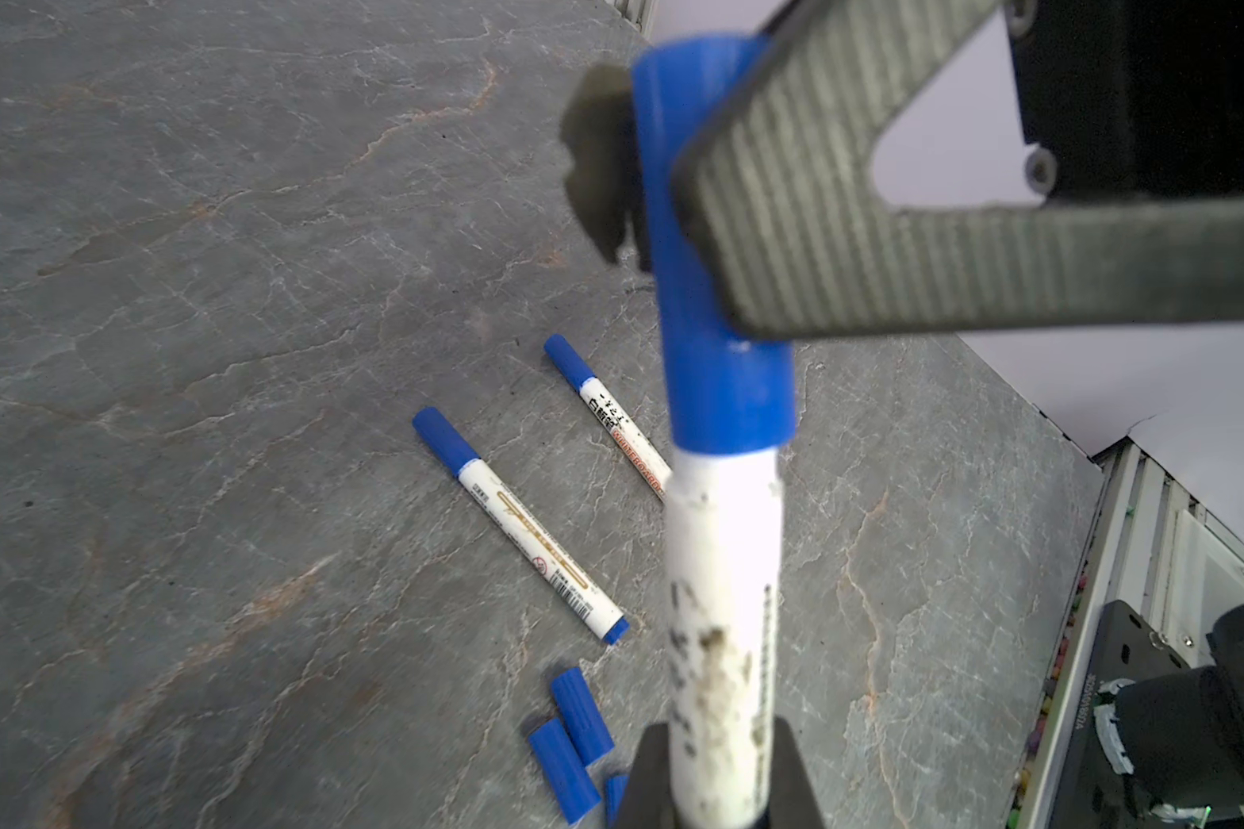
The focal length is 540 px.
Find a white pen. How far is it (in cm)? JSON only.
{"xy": [531, 539], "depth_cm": 24.2}
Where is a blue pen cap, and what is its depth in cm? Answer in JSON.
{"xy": [569, 688], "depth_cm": 21.9}
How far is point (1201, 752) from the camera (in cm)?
27.4
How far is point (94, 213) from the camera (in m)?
0.256
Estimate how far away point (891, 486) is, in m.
0.370
